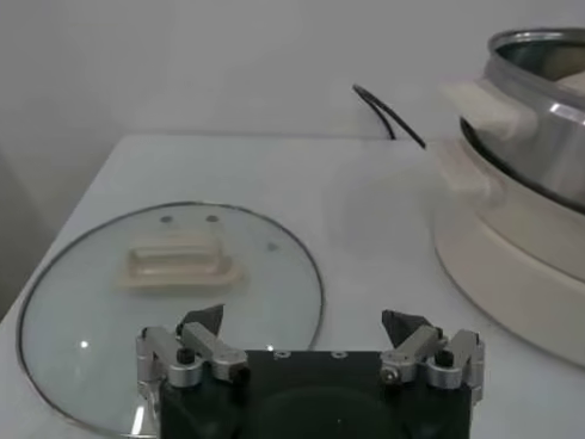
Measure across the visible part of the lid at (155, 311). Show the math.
Actual span ≈ 28.0 cm
Endpoints: (30, 379), (295, 237)
Span in the image = √((295 - 30)² + (379 - 237)²) = 301 px
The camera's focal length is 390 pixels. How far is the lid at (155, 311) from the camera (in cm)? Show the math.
Depth = focal length · actual span / span in the image = 390 · 28.0 / 301 = 36.3 cm
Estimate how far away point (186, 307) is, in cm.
36.8
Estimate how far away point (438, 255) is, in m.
0.454
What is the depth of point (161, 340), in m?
0.166
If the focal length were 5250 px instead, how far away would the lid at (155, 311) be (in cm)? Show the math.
Depth = focal length · actual span / span in the image = 5250 · 28.0 / 301 = 488.4 cm
